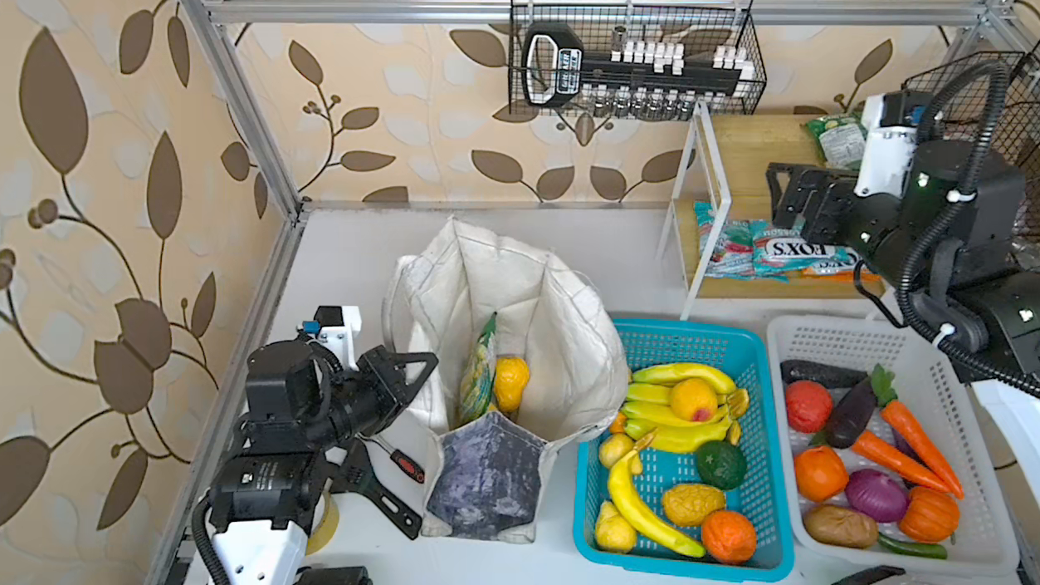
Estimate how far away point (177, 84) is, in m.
0.919
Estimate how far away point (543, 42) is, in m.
0.824
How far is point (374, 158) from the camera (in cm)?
118.0
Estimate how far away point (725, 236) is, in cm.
92.3
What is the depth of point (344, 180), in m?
1.214
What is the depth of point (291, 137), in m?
1.146
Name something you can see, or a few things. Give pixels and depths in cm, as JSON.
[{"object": "red handled small screwdriver", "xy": [399, 459], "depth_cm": 89.2}, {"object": "green avocado", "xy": [721, 464], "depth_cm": 83.1}, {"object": "black socket tool set", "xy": [638, 81], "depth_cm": 84.8}]
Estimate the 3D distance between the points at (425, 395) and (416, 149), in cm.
59.7
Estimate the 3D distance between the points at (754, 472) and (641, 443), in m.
0.164
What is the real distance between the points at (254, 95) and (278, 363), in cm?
70.2
